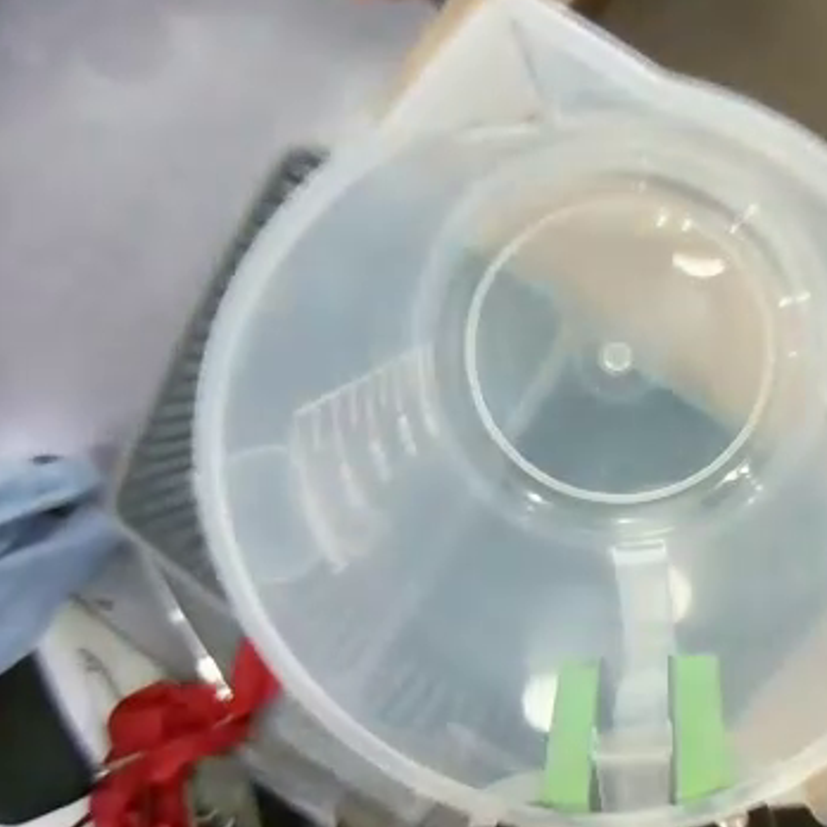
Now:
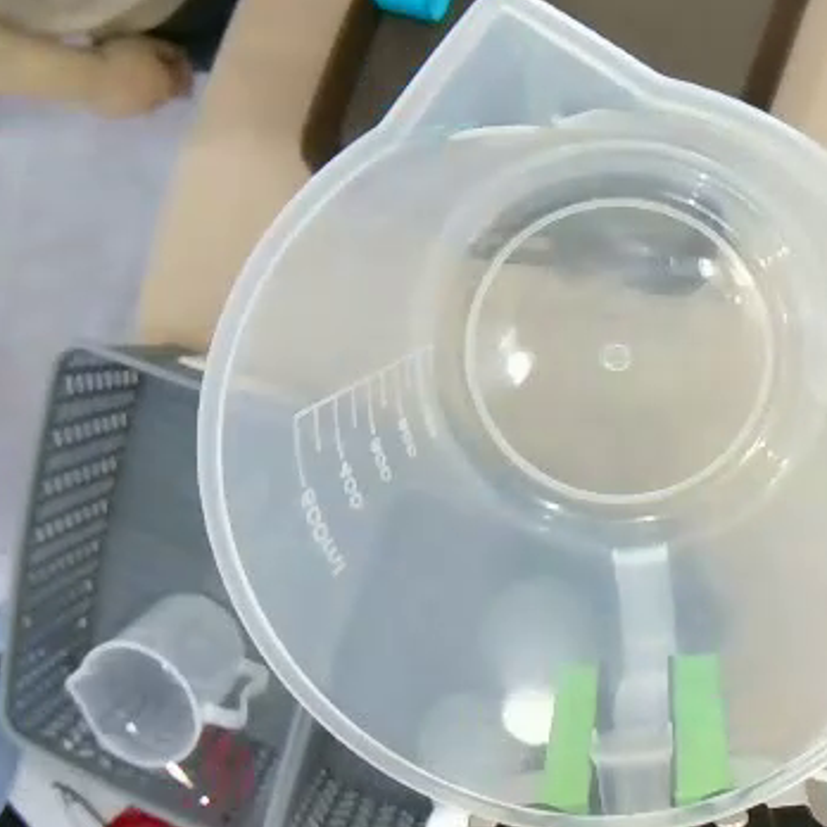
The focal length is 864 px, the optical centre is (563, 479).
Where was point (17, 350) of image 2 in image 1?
[153, 218]
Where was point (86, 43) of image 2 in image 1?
out of view
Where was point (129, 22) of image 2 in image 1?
out of view
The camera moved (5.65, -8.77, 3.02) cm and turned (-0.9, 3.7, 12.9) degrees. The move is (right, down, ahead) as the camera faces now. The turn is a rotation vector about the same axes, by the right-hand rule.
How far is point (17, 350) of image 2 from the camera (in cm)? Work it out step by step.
Same point in image 1: (153, 218)
Lens distortion: too large to triangulate
Depth by eye ≈ 150.7 cm
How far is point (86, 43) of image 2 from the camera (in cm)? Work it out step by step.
Same point in image 1: out of view, so can't triangulate
Depth by eye ≈ 55.7 cm
